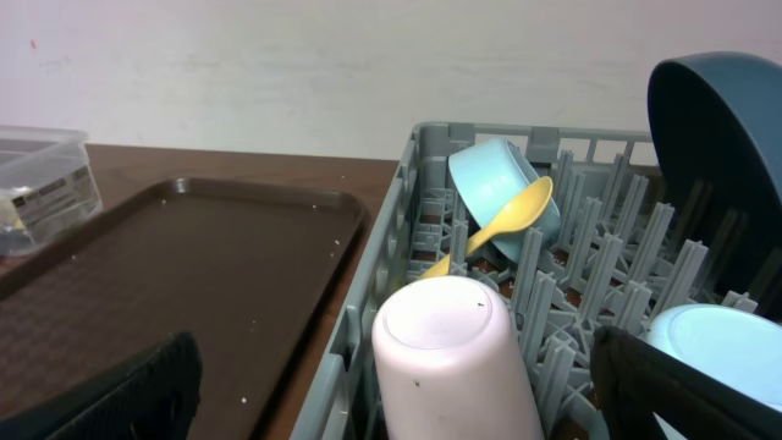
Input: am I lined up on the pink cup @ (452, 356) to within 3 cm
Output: No.
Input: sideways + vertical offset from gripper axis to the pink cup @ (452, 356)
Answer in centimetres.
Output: Right by 2.3 cm and down by 3.3 cm.
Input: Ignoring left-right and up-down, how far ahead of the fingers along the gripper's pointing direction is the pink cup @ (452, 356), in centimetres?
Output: Approximately 3.7 cm.
